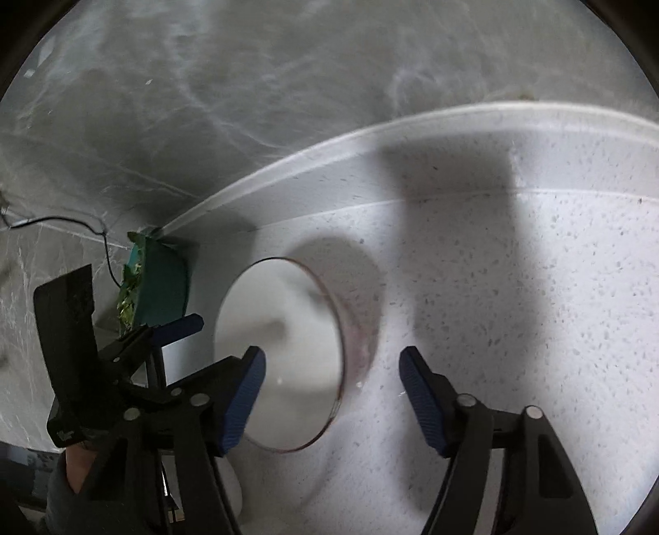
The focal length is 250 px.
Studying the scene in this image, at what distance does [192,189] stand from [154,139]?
9.0 centimetres

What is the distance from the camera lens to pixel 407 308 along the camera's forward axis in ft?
0.514

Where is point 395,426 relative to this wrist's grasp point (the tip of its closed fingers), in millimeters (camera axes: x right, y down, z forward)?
(42, 56, 14)

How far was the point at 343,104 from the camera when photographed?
0.432ft

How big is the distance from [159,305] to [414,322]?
0.341 m

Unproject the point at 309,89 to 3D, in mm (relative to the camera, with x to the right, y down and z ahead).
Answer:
(-13, -120, 121)

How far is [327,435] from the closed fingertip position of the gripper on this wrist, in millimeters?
89

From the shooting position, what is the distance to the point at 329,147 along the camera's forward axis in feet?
0.541

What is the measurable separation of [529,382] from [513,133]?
0.493ft

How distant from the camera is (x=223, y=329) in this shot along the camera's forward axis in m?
0.180

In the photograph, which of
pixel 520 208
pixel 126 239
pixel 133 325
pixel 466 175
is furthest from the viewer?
pixel 126 239

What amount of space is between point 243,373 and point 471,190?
0.171m

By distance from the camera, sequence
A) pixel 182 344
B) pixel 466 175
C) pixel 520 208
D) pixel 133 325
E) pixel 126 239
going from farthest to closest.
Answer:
pixel 126 239 > pixel 182 344 > pixel 133 325 > pixel 466 175 > pixel 520 208

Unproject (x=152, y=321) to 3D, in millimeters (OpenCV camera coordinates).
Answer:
(-266, 54, 308)

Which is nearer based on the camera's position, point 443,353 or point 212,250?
point 443,353

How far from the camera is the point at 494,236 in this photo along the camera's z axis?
130 millimetres

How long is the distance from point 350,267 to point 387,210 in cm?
5.1

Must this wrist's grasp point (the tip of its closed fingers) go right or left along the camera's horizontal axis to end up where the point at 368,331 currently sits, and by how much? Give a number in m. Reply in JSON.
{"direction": "right", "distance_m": 0.025}

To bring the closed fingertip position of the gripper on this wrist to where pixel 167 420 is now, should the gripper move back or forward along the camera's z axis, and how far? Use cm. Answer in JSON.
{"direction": "back", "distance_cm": 6.8}

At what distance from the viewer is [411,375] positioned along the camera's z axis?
0.096 metres

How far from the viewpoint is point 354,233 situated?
0.628 feet

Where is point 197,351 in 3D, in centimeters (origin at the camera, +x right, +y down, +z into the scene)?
(-18.1, 9.0, 30.2)

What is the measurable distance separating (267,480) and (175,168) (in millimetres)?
332

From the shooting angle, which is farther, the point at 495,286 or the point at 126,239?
the point at 126,239

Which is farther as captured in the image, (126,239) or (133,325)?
(126,239)

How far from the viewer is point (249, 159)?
19.4 cm

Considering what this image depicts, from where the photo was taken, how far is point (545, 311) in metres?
0.105
